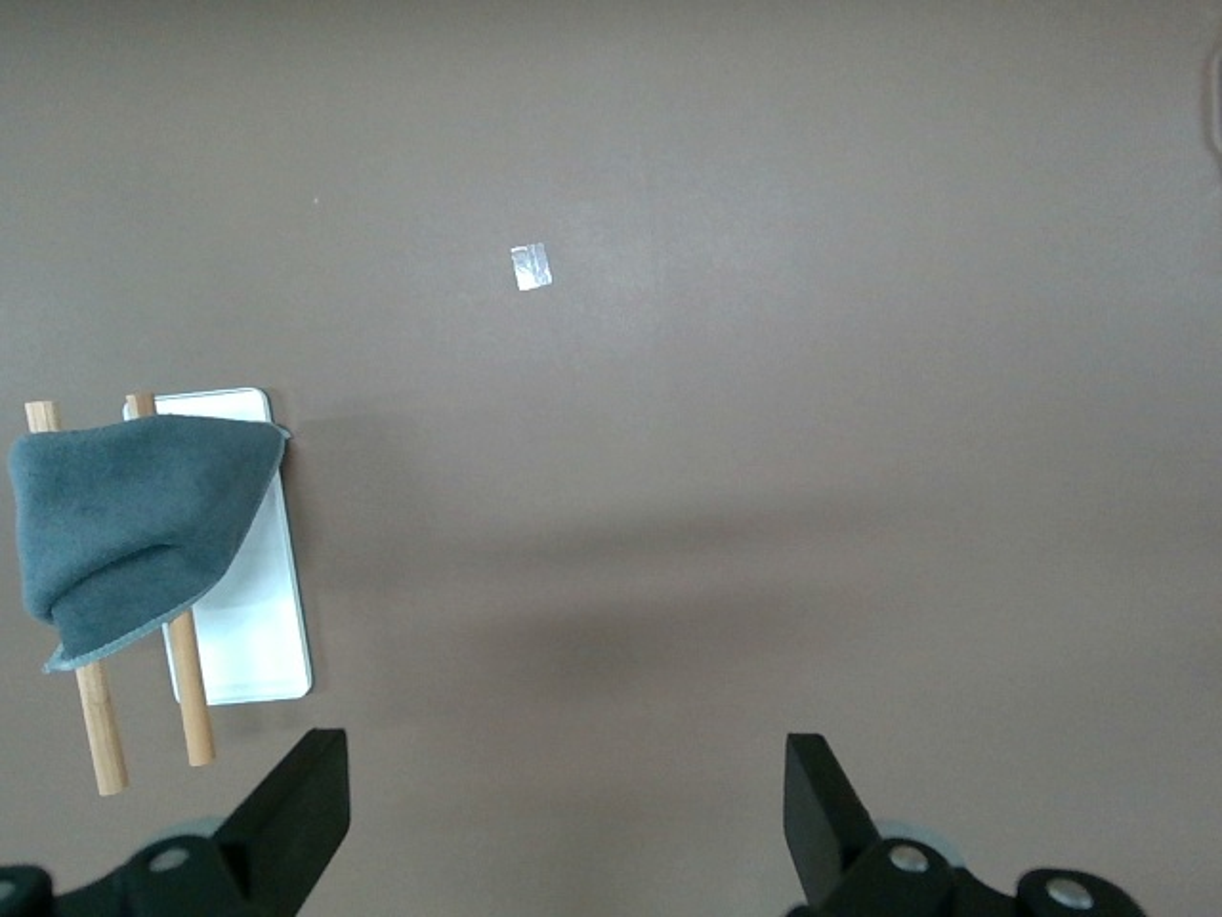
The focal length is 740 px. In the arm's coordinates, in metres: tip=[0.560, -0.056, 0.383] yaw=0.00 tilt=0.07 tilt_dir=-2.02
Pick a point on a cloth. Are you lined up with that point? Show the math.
Cloth: at (138, 511)
Spot straight below the gripper: (620, 468)
Gap right in the image: about -0.279 m
Gap up in the image: about 0.001 m
Image right, in the arm's axes = (cos(yaw), sin(yaw)) = (cos(0.00), sin(0.00)) = (1.000, 0.000)
Image up, in the arm's axes = (-sin(yaw), cos(yaw)) = (0.000, 1.000)
Move = gap right * image right + gap up * image up = -0.279 * (1.000, 0.000) + 0.001 * (0.000, 1.000) = (-0.279, 0.001) m
New position = tip + move = (0.560, -0.056) + (-0.279, 0.001) = (0.281, -0.055) m
Length of the move = sqrt((-0.279)^2 + 0.001^2) = 0.279 m
Lined up (within 0.02 m)? 0.279 >= 0.02, so no
